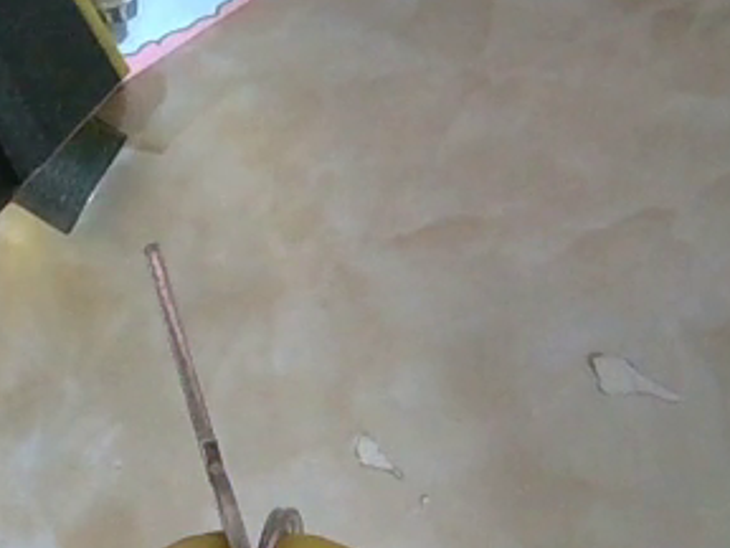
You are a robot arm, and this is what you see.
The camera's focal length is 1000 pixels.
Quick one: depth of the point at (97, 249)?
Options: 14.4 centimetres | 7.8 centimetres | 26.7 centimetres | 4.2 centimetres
26.7 centimetres
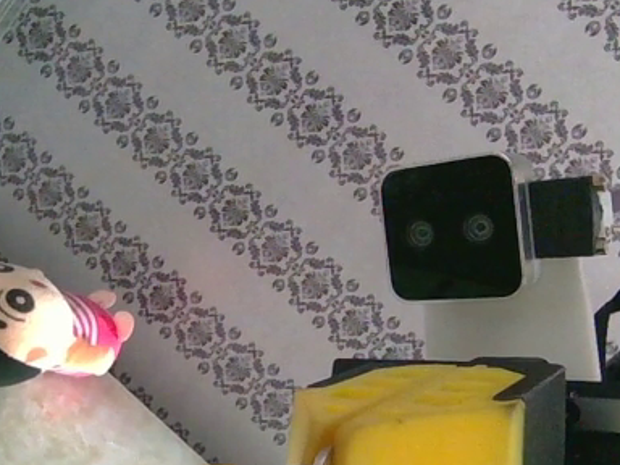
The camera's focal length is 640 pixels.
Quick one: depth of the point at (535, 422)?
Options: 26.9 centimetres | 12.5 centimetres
12.5 centimetres
